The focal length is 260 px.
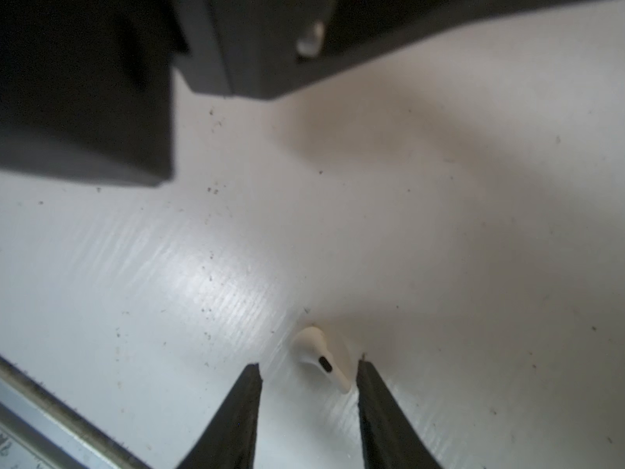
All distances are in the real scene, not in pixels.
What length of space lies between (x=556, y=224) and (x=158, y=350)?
0.631 ft

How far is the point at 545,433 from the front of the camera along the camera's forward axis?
0.401 ft

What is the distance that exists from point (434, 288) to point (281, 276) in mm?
71

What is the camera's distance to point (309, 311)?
123mm

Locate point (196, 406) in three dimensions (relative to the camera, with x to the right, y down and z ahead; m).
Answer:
(-0.055, 0.076, 0.124)

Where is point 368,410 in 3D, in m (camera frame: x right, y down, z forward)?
(0.018, 0.053, 0.087)

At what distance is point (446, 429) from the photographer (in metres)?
0.122

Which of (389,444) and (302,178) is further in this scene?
(302,178)

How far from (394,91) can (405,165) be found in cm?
3.3

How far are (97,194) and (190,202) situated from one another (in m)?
0.047

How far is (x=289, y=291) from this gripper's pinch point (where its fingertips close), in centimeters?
3.7

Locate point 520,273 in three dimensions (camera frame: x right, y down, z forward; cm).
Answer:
(9.4, 1.6, 12.2)

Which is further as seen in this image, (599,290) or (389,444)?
(599,290)

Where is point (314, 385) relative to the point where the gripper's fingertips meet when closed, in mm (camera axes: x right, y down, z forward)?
(3, 17, 27)

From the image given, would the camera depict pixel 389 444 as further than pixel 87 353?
No

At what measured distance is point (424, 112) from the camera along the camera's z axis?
123 millimetres

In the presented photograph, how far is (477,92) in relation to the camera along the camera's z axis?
0.122 metres

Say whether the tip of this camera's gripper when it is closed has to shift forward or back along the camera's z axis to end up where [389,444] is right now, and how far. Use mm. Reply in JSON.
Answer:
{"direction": "back", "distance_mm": 31}

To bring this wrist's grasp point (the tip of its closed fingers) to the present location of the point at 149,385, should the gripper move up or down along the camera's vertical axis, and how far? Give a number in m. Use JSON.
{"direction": "down", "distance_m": 0.019}

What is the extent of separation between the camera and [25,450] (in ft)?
0.403

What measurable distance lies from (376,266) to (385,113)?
0.067 metres

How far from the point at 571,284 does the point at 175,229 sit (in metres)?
0.184

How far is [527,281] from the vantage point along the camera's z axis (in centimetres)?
12.2

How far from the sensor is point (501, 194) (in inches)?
4.82

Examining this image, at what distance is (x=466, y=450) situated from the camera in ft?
0.402
